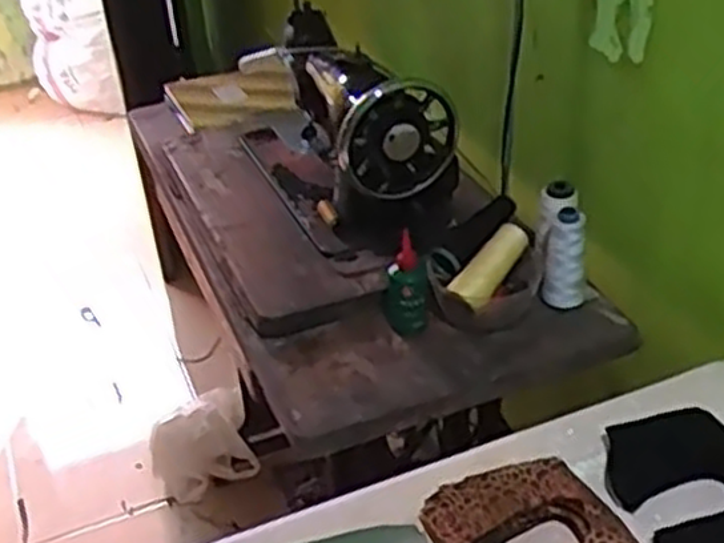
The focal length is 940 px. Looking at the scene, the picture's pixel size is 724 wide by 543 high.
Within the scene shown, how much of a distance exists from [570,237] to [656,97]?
0.563 feet

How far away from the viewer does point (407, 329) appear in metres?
1.039

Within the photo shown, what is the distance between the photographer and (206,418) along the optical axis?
182.0 cm

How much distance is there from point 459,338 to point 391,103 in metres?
0.270

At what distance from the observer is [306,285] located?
1.110 meters

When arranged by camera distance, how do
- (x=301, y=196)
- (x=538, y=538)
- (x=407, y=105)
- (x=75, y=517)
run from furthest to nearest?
(x=75, y=517), (x=301, y=196), (x=407, y=105), (x=538, y=538)

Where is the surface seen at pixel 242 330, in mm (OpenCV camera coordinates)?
(-138, 68, 1082)

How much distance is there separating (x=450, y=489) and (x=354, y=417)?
156 mm

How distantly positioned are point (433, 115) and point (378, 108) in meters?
0.070

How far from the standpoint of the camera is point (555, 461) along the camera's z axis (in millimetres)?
822

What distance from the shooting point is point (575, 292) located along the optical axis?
3.466ft

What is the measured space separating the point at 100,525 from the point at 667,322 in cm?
124.7

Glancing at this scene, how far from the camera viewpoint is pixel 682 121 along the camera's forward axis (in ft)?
3.182

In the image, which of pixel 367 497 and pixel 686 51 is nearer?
pixel 367 497

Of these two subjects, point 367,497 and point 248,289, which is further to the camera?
point 248,289

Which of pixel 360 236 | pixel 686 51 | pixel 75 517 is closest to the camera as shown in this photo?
pixel 686 51

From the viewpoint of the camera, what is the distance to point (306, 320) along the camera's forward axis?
1.047 metres

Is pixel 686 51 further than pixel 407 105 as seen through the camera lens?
No

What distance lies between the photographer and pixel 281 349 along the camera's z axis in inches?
41.39

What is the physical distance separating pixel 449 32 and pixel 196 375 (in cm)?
125.1

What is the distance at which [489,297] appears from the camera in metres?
1.026

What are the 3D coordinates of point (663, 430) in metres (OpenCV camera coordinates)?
(0.270, 0.142, 0.855)

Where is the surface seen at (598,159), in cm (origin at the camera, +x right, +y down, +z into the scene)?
(27.6, -13.2, 111.4)
